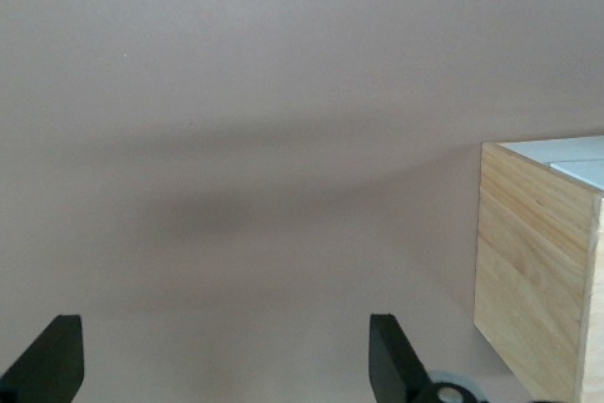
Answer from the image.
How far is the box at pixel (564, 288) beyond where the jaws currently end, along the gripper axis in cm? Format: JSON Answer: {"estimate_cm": 28.9}
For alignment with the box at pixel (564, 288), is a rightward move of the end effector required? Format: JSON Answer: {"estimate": true}
